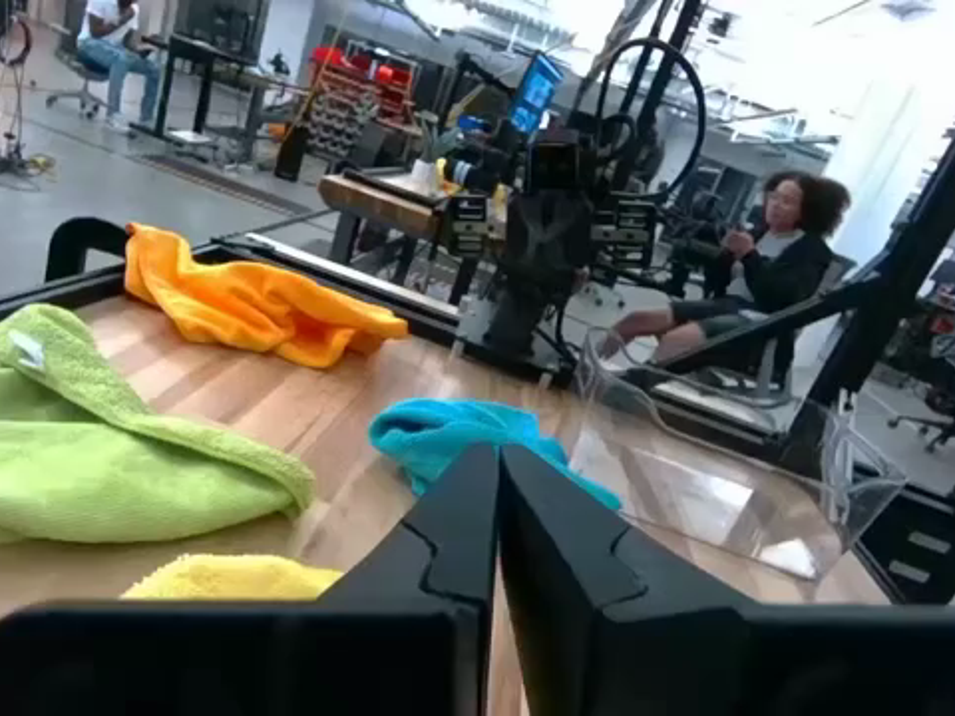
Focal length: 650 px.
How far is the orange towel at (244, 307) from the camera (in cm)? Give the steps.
Real span ≈ 23.4 cm
Opposite edges: (129, 269), (372, 350)
Span in pixels = √((372 - 129)² + (350 - 269)²) = 256 px
Depth = focal length · real span / span in pixels = 650 · 23.4 / 256 = 59.4 cm
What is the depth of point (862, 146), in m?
4.342
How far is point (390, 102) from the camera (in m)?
4.626
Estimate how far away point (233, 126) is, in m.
4.930
